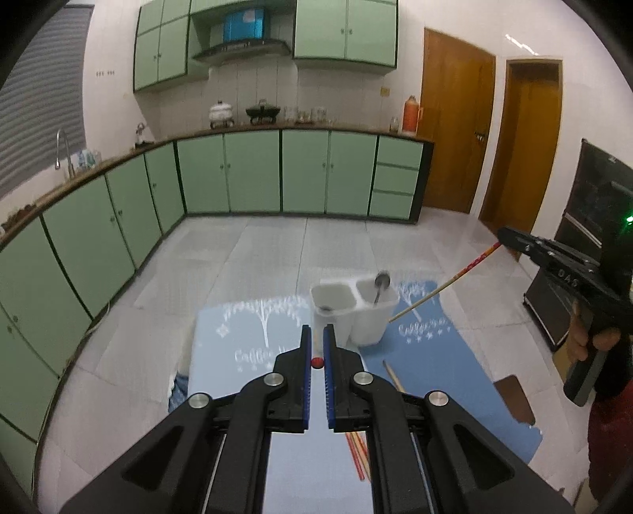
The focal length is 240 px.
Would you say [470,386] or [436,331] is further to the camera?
[436,331]

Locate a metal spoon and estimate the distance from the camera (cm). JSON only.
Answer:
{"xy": [380, 285], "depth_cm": 44.4}

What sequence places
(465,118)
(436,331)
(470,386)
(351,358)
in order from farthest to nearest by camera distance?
(465,118) > (436,331) > (470,386) > (351,358)

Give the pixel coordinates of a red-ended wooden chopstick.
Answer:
(316, 362)

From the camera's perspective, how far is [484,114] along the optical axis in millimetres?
1734

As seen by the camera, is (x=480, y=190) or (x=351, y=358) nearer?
(x=351, y=358)

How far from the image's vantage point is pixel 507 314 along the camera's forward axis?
3.936ft

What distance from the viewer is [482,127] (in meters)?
1.837

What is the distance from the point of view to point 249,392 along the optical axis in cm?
7.3

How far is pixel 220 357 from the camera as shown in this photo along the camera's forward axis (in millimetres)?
422

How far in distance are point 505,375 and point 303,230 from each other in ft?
5.561

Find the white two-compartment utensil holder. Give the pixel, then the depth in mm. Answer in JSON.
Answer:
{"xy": [351, 312], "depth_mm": 381}

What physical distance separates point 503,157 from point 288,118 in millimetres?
2313

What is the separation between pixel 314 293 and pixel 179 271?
4.412 feet

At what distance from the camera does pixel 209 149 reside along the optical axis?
1.671 m

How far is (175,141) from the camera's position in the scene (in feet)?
5.248

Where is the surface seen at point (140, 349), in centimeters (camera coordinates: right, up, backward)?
(-88.0, -40.3, -92.7)

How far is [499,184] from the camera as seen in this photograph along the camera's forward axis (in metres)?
2.074

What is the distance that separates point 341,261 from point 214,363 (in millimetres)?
1241

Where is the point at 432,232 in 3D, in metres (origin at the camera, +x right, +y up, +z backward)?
(1.043, 0.330, -1.988)
